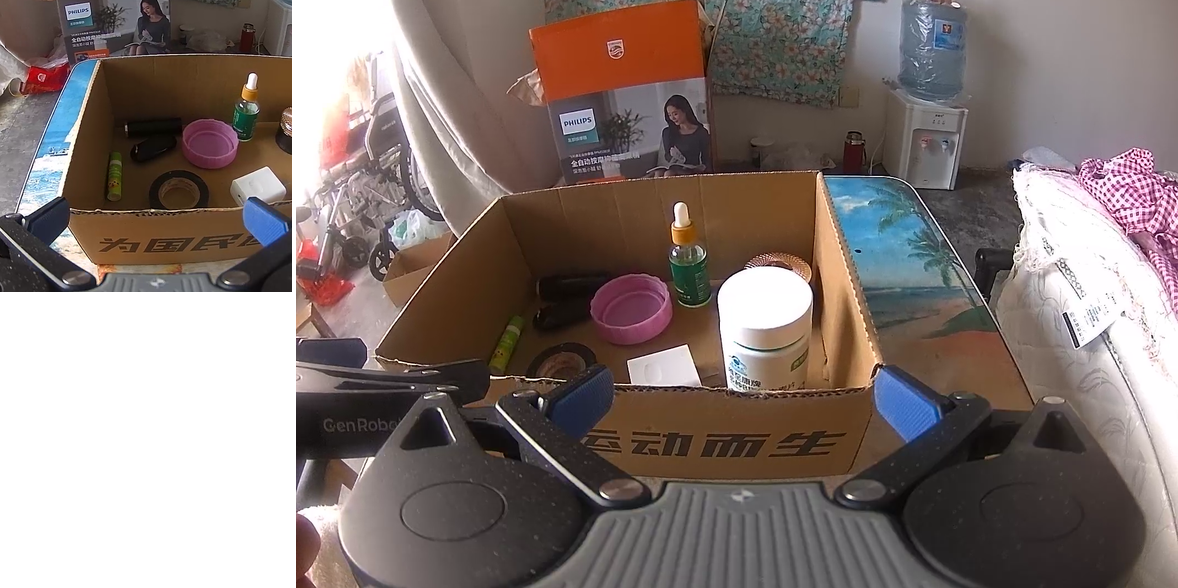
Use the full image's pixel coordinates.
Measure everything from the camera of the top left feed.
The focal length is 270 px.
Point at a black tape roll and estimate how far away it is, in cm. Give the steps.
Pixel: (178, 191)
Edge pixels: (149, 191), (208, 188)
Apparent size = √((208 − 149)² + (191 − 188)²) = 59 px
True size ≈ 6.7 cm
Depth = focal length × true size / apparent size = 270 × 6.7 / 59 = 30.7 cm
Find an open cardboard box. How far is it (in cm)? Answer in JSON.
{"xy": [165, 237], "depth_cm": 19.7}
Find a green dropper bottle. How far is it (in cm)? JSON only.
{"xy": [246, 111], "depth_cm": 33.9}
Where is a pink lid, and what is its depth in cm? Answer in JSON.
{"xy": [210, 143], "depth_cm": 36.0}
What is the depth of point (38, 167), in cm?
35.3
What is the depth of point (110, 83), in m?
0.351
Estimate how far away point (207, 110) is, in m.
0.386
